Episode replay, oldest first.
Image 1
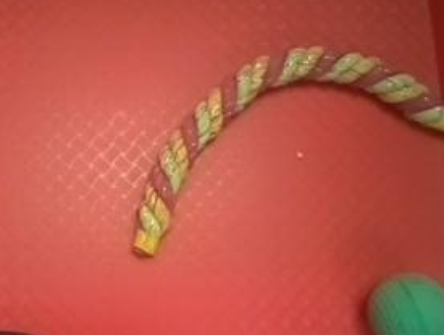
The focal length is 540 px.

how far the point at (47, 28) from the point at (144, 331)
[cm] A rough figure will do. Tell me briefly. Best guess: 19 cm.
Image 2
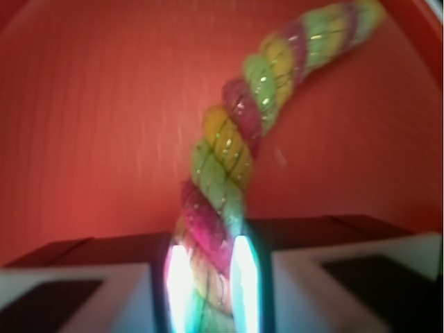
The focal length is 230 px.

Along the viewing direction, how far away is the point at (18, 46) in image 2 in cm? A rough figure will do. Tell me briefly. Somewhere near 13 cm.
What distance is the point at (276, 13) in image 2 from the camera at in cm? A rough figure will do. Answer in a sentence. It's 11 cm away.
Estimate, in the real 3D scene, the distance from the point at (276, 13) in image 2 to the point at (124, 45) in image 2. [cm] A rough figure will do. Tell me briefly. Estimated: 8 cm.
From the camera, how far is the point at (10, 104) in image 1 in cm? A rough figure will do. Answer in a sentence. The point at (10, 104) in image 1 sits about 32 cm away.
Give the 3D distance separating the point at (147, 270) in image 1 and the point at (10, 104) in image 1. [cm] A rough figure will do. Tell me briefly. Roughly 13 cm in a straight line.
